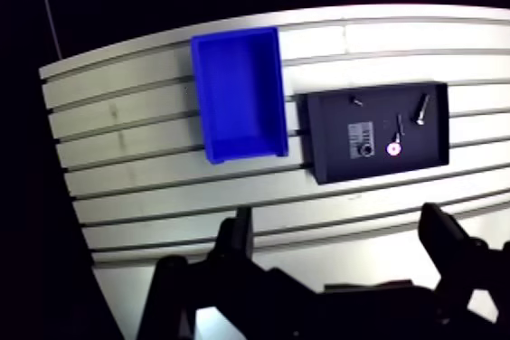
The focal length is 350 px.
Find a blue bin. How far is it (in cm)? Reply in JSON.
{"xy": [238, 90], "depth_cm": 46.5}
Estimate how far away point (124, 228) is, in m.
0.525
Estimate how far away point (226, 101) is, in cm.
47.0
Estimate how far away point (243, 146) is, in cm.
47.0
